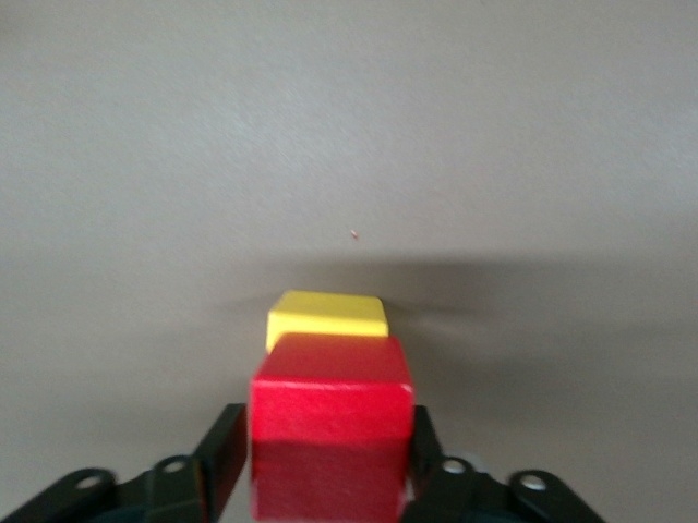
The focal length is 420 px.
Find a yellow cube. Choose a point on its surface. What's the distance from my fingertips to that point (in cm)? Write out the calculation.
Where the fingertips would meet: at (325, 425), depth ≈ 16.4 cm
Yellow cube: at (327, 315), depth ≈ 17.5 cm
Ahead = object depth - fingertip depth = 17.5 - 16.4 = 1.1 cm
Right of the fingertips ≈ 0.0 cm
Down from the fingertips ≈ -4.2 cm
Total distance = √(ahead² + right² + down²) = √(1.1² + 0.0² + (-4.2)²) = 4.3 cm
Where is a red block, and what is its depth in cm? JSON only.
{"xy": [333, 421], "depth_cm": 12.9}
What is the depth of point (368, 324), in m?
0.17
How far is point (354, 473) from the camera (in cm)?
13.3
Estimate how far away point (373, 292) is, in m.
0.21
